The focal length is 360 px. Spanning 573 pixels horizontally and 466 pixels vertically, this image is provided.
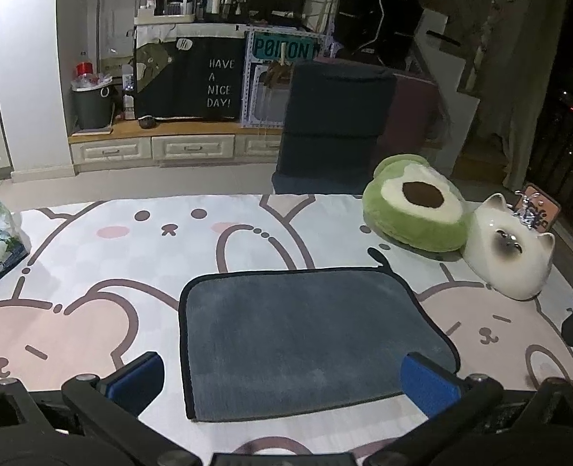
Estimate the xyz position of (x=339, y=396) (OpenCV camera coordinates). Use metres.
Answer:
(0.053, 0.159, 0.324)

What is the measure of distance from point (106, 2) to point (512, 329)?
8.187ft

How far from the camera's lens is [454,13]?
1728 mm

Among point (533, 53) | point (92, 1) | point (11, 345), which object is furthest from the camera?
point (533, 53)

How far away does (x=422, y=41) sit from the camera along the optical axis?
1.811 metres

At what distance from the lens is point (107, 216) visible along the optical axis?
507 mm

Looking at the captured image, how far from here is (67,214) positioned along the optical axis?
0.497m

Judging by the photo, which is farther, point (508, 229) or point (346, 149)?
point (346, 149)

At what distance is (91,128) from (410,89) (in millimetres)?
1803

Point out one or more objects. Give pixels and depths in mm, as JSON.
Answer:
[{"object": "white ceramic cat", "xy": [510, 248], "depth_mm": 471}, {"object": "dark chair", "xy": [337, 122], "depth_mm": 1201}, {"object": "green avocado plush", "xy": [421, 204], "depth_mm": 504}, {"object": "grey towel", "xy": [308, 335], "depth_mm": 382}, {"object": "bunny-print tablecloth", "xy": [67, 330], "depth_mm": 345}]

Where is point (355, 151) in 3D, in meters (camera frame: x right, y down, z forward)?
(0.255, -0.306, 1.308)

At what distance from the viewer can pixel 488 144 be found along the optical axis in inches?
108.80

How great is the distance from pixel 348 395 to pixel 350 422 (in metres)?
0.028

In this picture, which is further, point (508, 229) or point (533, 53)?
point (533, 53)

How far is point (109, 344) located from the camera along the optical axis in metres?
0.344

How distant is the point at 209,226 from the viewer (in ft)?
1.696

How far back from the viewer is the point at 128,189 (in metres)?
1.840

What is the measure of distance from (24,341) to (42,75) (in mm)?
1832
